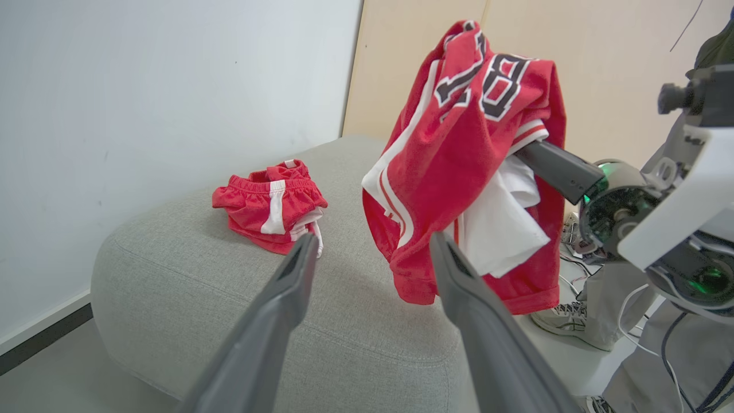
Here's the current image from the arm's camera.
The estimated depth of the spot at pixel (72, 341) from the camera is 54 cm.
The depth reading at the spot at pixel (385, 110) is 137 cm.
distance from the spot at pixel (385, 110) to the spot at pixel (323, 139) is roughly 34 cm
